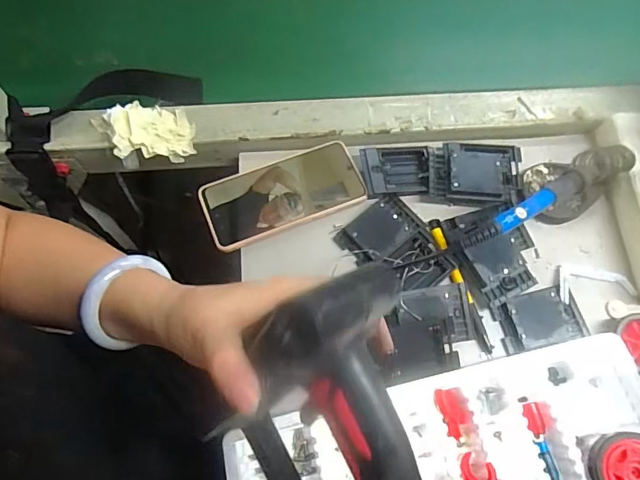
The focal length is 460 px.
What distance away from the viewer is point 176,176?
71.9 cm

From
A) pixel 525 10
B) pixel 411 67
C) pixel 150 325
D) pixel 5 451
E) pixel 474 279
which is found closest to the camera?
pixel 5 451

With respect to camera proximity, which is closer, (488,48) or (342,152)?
(342,152)

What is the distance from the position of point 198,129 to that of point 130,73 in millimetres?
100

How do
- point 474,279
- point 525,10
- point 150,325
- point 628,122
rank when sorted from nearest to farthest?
point 150,325, point 474,279, point 628,122, point 525,10

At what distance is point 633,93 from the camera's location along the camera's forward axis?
1.751 feet

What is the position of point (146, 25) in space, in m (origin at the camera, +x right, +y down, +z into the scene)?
(-0.323, -0.398, 0.860)

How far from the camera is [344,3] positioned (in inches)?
31.76

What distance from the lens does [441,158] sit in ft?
1.62

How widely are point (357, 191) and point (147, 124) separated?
22.8 centimetres

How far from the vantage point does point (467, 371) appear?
0.39 m

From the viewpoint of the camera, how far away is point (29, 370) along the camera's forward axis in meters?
0.25

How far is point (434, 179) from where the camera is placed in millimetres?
487

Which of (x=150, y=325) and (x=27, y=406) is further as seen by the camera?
(x=150, y=325)

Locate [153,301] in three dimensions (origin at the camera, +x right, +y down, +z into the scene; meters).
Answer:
(-0.111, 0.041, 0.309)

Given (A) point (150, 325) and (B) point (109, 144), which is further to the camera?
(B) point (109, 144)

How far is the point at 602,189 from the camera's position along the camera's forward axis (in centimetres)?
48.3

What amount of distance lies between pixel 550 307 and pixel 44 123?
1.763 feet

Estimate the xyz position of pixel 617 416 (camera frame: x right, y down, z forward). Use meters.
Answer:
(0.252, 0.149, 0.391)

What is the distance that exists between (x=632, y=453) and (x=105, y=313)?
40.5 cm

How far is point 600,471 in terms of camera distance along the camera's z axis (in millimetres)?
357

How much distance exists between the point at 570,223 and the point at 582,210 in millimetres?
17

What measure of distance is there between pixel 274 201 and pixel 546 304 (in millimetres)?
283
